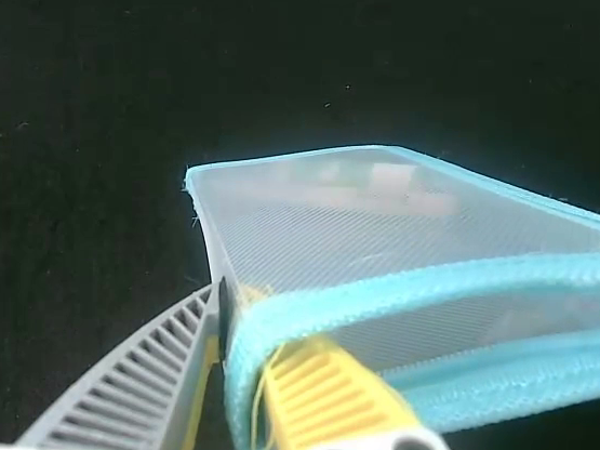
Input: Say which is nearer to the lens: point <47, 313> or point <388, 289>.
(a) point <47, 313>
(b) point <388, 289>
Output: b
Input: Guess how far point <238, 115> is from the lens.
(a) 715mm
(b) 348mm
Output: b
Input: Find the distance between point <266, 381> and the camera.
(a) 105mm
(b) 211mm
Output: a
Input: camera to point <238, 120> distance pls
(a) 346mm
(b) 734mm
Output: a
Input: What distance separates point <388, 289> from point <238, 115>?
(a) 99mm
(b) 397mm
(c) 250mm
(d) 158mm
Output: c
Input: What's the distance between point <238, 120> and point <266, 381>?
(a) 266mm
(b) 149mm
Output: a
